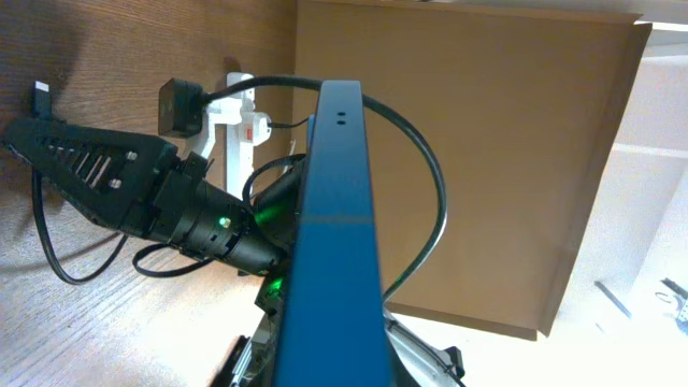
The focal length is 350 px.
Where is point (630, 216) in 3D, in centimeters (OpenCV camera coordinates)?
(185.2, 14.4, 223.8)

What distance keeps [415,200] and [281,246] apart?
69.9cm

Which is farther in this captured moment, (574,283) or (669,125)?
(574,283)

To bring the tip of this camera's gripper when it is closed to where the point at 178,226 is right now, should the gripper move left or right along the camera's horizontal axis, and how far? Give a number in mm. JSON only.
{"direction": "left", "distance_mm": 118}

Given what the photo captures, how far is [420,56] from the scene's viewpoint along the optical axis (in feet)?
2.782

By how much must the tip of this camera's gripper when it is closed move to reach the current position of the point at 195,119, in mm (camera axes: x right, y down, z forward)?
(-118, -93, 181)

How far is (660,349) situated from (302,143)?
2.482 m

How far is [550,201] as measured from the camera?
88.9cm

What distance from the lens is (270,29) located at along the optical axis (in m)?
0.691

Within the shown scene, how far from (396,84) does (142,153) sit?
2.418ft

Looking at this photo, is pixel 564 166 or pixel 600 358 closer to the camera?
pixel 564 166

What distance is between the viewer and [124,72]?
1.054ft

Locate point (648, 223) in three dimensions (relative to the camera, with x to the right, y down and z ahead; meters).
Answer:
(1.960, 0.184, 2.226)

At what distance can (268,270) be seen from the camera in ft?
1.020

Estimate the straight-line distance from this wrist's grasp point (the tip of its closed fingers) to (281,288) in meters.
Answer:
0.219

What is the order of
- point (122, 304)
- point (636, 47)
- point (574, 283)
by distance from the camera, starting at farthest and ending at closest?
point (574, 283) → point (636, 47) → point (122, 304)

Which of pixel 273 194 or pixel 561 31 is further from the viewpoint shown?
pixel 561 31

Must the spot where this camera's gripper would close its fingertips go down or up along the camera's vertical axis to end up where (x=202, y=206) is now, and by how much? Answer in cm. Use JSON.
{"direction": "up", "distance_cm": 2.4}

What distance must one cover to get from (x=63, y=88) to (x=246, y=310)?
0.600m

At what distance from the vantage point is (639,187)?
85.59 inches

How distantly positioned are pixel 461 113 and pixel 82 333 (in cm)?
83.1

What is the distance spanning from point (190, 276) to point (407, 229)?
2.044 feet

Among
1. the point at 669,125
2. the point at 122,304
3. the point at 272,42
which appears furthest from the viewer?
the point at 669,125

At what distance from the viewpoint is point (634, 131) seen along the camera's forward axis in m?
2.072

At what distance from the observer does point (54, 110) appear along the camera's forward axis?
0.845 ft

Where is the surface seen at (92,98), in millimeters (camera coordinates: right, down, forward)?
(-211, -81, 290)

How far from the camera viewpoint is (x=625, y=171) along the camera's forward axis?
2161 millimetres
